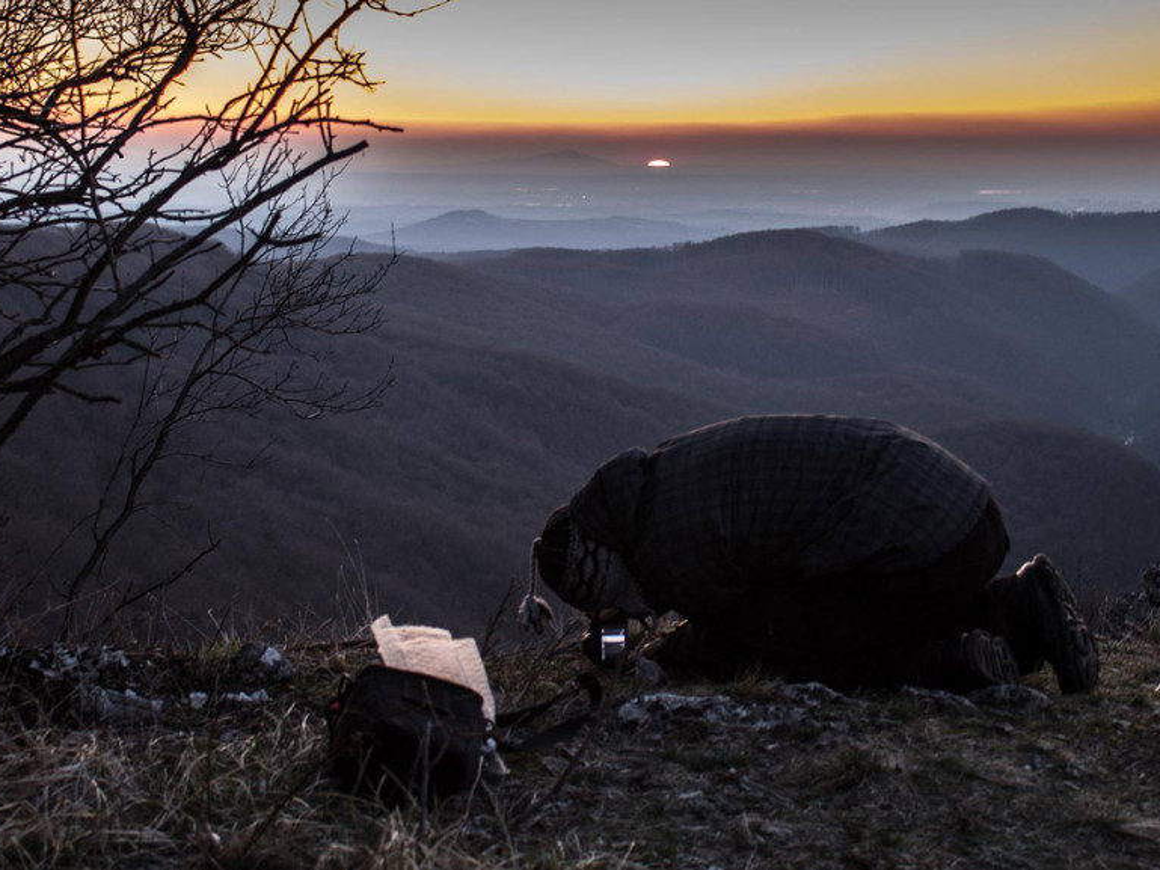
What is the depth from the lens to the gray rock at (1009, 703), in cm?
375.0
